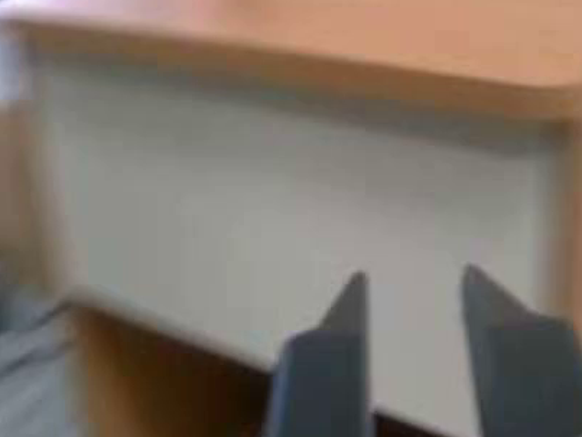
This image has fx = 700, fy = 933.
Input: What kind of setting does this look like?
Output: Indoors, close to wooden furniture
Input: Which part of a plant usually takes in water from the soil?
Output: The roots
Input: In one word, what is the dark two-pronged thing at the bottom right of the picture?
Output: Gripper
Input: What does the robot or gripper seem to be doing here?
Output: The open gripper is pointed toward a piece of furniture, but it isn't holding anything and the exact task isn't clear.
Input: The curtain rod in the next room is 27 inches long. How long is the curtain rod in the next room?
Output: The curtain rod in the next room is 27 inches long.
Input: I need to know: is the spot at (454, 153) nearer the camera than the spot at (192, 155) is?
Output: Yes
